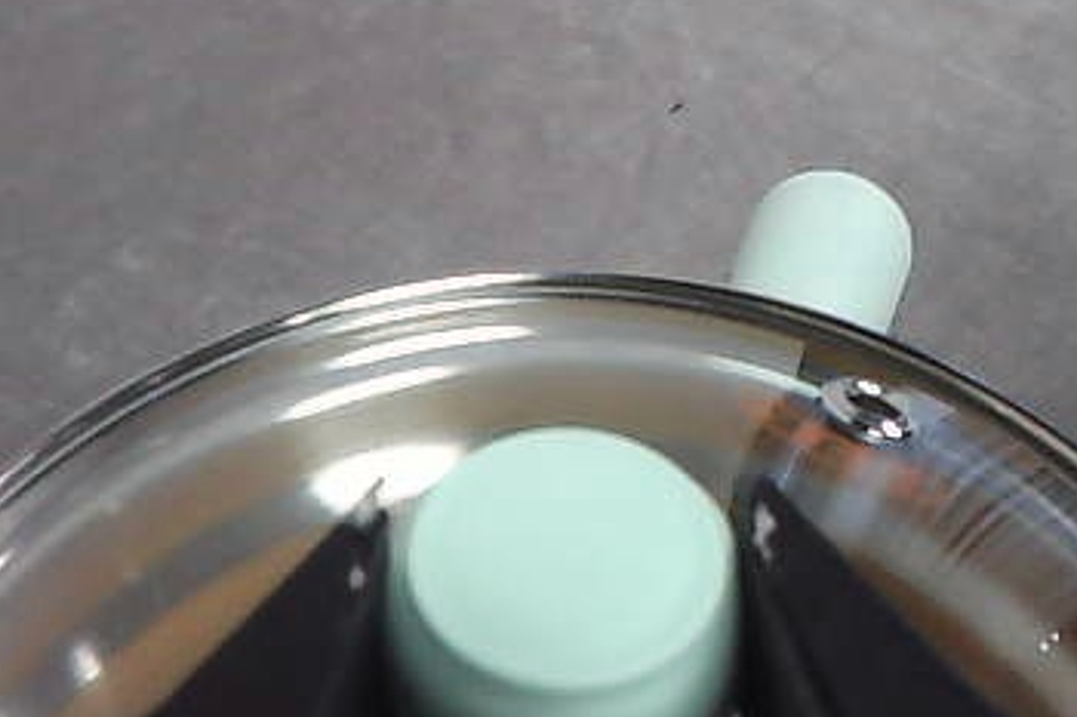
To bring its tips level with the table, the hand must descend 7.3 inches.
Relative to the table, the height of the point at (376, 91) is 0.0 inches.
